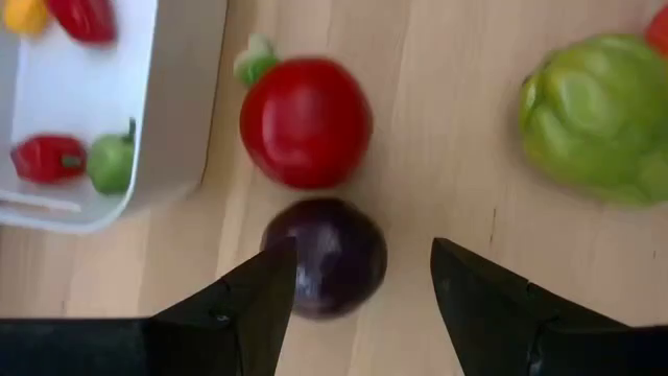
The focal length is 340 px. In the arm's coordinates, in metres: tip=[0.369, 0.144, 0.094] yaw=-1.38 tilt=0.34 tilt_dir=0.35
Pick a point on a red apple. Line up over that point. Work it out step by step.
Red apple: at (304, 123)
Spot straight below the gripper: (364, 227)
Offset right in the image ≈ -0.027 m
Offset up in the image ≈ 0.050 m
Image right, in the arm's axes = (cos(yaw), sin(yaw)) = (cos(-1.38), sin(-1.38)) = (0.190, -0.982)
Image up, in the arm's axes = (-sin(yaw), cos(yaw)) = (0.982, 0.190)
Move = offset right × image right + offset up × image up = -0.027 × (0.190, -0.982) + 0.050 × (0.982, 0.190) = (0.044, 0.036) m
Target = tip + move = (0.369, 0.144) + (0.044, 0.036) = (0.413, 0.180) m
Length of the move = √(0.044² + 0.036²) = 0.057 m
Lined up already (within 0.02 m)? 0.057 ≥ 0.02, so no
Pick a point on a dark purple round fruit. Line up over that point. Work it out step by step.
Dark purple round fruit: at (333, 256)
Spot straight below the gripper: (364, 227)
Offset right in the image ≈ -0.015 m
Offset up in the image ≈ -0.013 m
Image right, in the arm's axes = (cos(yaw), sin(yaw)) = (cos(-1.38), sin(-1.38)) = (0.190, -0.982)
Image up, in the arm's axes = (-sin(yaw), cos(yaw)) = (0.982, 0.190)
Move = offset right × image right + offset up × image up = -0.015 × (0.190, -0.982) + (-0.013) × (0.982, 0.190) = (-0.016, 0.012) m
Target = tip + move = (0.369, 0.144) + (-0.016, 0.012) = (0.353, 0.156) m
Length of the move = √((-0.016)² + 0.012²) = 0.02000 m
Lined up already (within 0.02 m)? 0.02000 ≥ 0.02, so no
